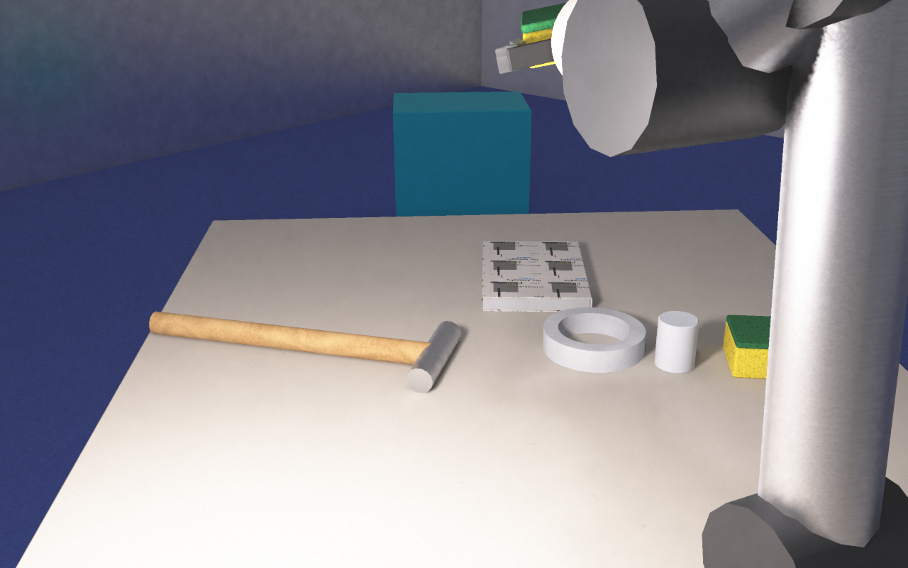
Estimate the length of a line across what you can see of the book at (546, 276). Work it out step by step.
True size ≈ 12.5 cm
Endpoints: (482, 276), (586, 276)
Size in the image = 586 - 482 = 104 px
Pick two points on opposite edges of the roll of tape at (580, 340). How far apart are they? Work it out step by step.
True size ≈ 10.4 cm
Endpoints: (543, 340), (645, 340)
Size in the image = 645 - 543 = 102 px
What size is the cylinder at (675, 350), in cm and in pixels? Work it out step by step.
True size ≈ 6.3 cm
Endpoints: (673, 373), (679, 310)
Size in the image = √((679 - 673)² + (373 - 310)²) = 63 px
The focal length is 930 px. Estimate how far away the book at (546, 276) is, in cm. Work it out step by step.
Depth = focal length × true size / size in the image = 930 × 12.5 / 104 = 111.8 cm
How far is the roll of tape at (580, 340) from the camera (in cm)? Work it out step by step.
Depth = focal length × true size / size in the image = 930 × 10.4 / 102 = 94.8 cm
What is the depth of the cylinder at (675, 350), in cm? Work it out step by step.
Depth = focal length × true size / size in the image = 930 × 6.3 / 63 = 93.0 cm
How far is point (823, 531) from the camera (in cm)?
49.6
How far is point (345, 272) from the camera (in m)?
1.187
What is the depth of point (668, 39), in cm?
42.2
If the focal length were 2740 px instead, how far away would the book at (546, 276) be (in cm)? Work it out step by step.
Depth = focal length × true size / size in the image = 2740 × 12.5 / 104 = 329.3 cm
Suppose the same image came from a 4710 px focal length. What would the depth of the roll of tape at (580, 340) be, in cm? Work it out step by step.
Depth = focal length × true size / size in the image = 4710 × 10.4 / 102 = 480.2 cm
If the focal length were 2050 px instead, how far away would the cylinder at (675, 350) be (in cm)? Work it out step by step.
Depth = focal length × true size / size in the image = 2050 × 6.3 / 63 = 205.0 cm
